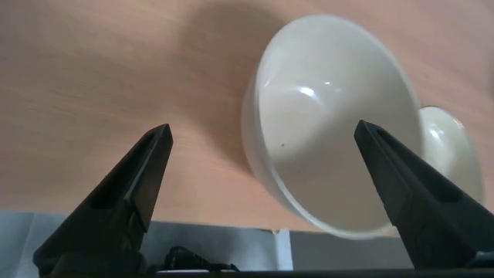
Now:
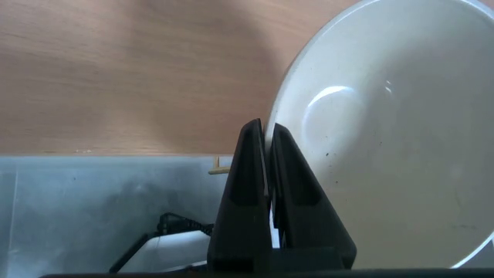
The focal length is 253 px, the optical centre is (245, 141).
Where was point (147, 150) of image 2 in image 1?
[172, 218]
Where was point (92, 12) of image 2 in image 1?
[143, 77]
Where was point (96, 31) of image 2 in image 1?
[144, 94]
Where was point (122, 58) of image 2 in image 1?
[163, 122]
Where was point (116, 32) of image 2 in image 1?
[161, 96]
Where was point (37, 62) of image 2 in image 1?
[84, 122]
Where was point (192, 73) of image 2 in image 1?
[228, 140]
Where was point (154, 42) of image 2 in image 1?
[196, 108]
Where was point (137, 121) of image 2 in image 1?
[167, 187]
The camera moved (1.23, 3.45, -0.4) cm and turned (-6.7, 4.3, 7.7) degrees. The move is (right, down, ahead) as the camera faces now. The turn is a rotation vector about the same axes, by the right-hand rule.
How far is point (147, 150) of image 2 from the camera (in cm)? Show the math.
In image 1: (172, 218)
Lens distortion: small
With the camera's turn undone = (172, 218) rotated by (6.7, -4.3, -7.7) degrees = (163, 198)
Parallax in y = 198 − 150 = 48 px
Pixels from centre = 198 − 141 = 57 px
Depth = (focal length × move down − pixels from centre × move ahead) / parallax = (253 × 3.45 − 57 × (-0.4)) / 48 = (872.85 − (-22.8)) / 48 = 895.65 / 48 = 18.7 cm
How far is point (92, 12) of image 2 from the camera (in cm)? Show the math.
In image 1: (143, 77)
Lens distortion: small
With the camera's turn undone = (143, 77) rotated by (6.7, -4.3, -7.7) degrees = (106, 58)
Parallax in y = 58 − 12 = 46 px
Pixels from centre = 58 − 141 = -83 px
Depth = (focal length × move down − pixels from centre × move ahead) / parallax = (253 × 3.45 − (-83) × (-0.4)) / 46 = (872.85 − 33.2) / 46 = 839.65 / 46 = 18.3 cm
